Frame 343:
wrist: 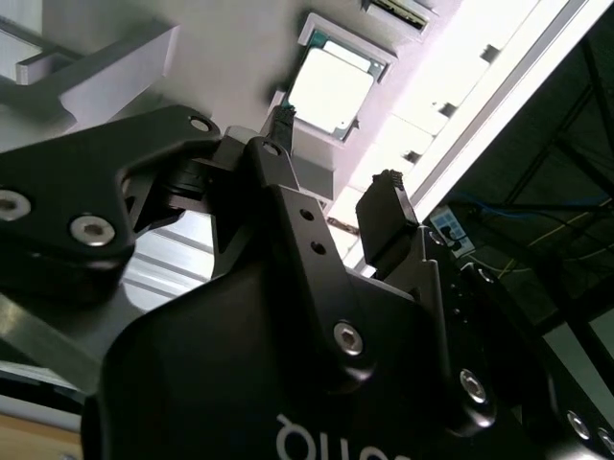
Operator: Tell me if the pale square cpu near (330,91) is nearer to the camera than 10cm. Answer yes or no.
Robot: no
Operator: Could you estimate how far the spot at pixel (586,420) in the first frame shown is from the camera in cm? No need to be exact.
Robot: Depth: 9cm.
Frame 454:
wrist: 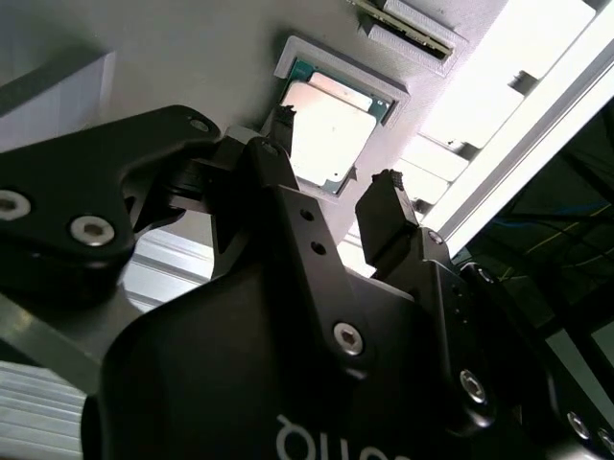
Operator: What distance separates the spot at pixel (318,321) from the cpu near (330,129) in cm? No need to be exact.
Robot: I'd say 12cm.
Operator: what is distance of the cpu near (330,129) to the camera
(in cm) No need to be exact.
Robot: Maybe 17cm.
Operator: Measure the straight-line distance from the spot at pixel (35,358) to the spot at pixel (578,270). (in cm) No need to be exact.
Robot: I'd say 166cm.
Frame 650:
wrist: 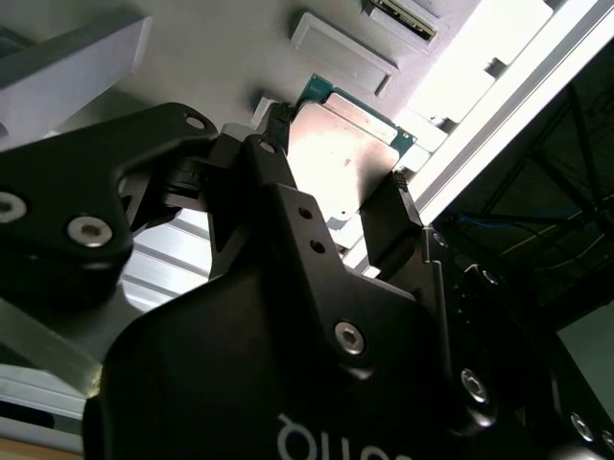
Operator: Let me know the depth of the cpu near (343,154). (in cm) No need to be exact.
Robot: Somewhere near 15cm.
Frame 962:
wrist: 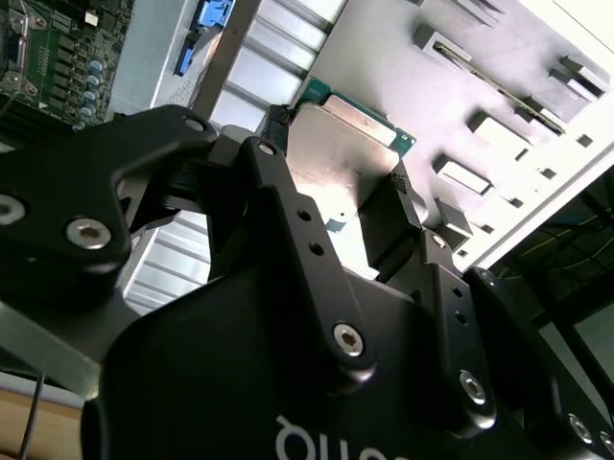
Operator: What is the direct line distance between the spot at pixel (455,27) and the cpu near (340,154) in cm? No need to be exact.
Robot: ~21cm
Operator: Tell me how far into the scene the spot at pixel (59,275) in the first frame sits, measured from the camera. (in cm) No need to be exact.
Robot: Depth: 6cm.
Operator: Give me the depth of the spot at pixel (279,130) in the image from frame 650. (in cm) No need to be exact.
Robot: I'd say 13cm.
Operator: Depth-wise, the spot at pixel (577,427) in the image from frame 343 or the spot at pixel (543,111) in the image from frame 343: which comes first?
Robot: Going with the spot at pixel (577,427) in the image from frame 343.
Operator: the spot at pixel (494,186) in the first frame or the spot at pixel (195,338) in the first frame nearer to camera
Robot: The spot at pixel (195,338) in the first frame, I think.
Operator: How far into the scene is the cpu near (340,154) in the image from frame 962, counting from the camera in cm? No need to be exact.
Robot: I'd say 15cm.
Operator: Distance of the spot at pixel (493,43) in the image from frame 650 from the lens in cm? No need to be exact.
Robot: Depth: 20cm.
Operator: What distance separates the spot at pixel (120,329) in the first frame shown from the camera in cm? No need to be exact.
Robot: It's roughly 7cm from the lens.
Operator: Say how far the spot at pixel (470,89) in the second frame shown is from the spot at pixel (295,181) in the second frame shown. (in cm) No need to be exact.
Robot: 12cm
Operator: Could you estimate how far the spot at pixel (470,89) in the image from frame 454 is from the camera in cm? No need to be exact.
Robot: 18cm from the camera.
